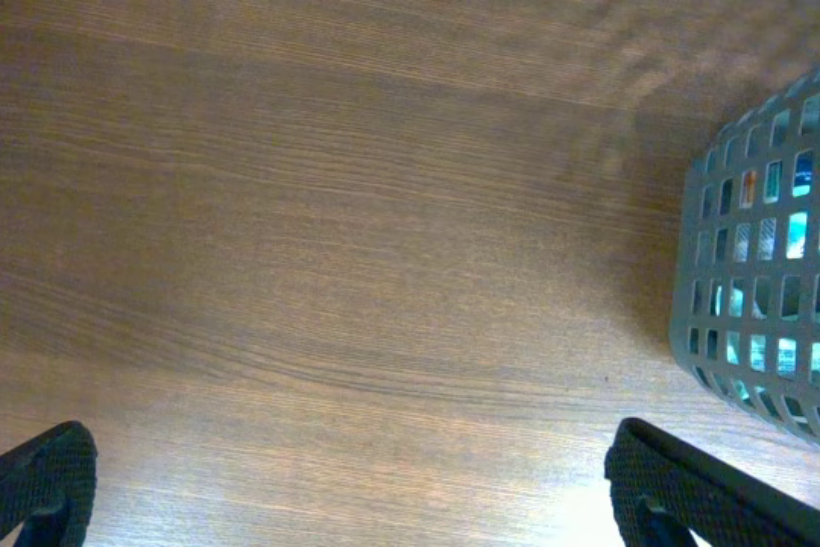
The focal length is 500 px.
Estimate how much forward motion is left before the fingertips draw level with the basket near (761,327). ~19.0 centimetres
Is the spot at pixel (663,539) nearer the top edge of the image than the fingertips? no
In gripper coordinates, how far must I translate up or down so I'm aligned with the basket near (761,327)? 9.2 centimetres down
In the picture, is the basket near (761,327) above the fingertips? yes
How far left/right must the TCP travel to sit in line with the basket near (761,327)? 24.5 centimetres to the right
